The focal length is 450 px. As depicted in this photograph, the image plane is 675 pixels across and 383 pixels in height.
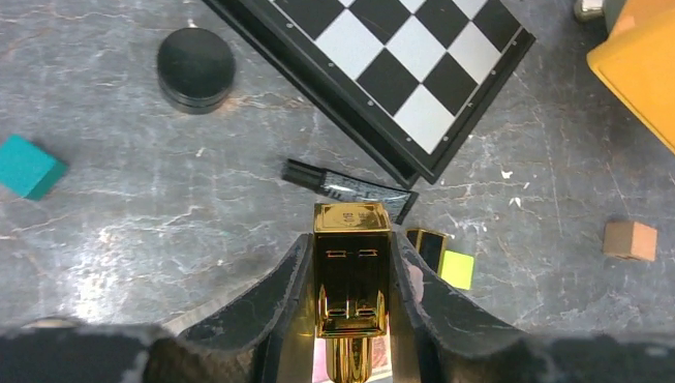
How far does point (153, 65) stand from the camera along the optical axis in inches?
11.42

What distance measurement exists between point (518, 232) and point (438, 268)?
0.099 m

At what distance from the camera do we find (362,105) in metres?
0.292

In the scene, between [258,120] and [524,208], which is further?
[524,208]

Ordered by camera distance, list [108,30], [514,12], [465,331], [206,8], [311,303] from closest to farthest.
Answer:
[465,331] → [311,303] → [108,30] → [206,8] → [514,12]

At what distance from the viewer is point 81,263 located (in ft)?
0.872

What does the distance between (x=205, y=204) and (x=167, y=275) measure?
0.161 feet

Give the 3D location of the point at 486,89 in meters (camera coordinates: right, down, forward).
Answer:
(0.111, -0.076, 0.328)

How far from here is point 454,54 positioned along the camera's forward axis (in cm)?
32.1

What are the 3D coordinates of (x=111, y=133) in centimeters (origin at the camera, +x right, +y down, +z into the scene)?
(-13.8, -3.6, 27.8)

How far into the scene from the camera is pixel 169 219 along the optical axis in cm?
28.3

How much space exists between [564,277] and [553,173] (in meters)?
0.092

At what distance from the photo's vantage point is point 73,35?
277 millimetres

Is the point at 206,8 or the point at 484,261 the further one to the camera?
the point at 484,261

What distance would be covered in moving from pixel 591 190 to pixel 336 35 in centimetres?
28.0

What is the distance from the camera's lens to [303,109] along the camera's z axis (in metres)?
0.319

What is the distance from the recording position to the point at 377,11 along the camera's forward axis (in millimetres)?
304

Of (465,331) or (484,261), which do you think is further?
(484,261)

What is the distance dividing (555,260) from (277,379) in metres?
0.372

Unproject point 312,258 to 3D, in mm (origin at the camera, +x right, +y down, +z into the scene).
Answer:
(-7, 18, 121)

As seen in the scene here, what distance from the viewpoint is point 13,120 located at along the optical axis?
26.2 cm

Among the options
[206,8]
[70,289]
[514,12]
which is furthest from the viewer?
[514,12]

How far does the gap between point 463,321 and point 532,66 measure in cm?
37.8
